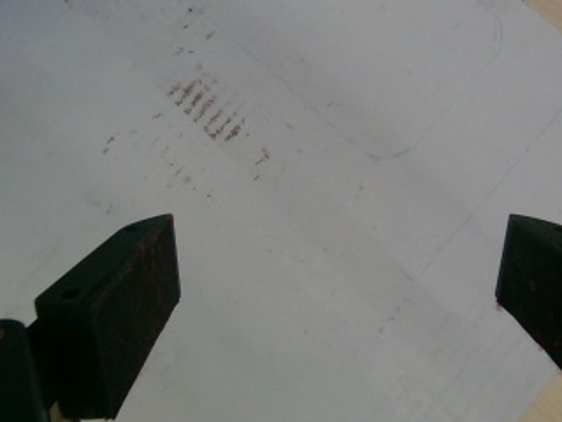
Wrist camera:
How far off is the spot at pixel x=334, y=347 from whoever took this picture?
Answer: 30.8 centimetres
Range to the spot at pixel x=381, y=189?
Answer: 32.8 centimetres
please estimate depth for the spot at pixel x=294, y=210
Answer: 32.9 centimetres
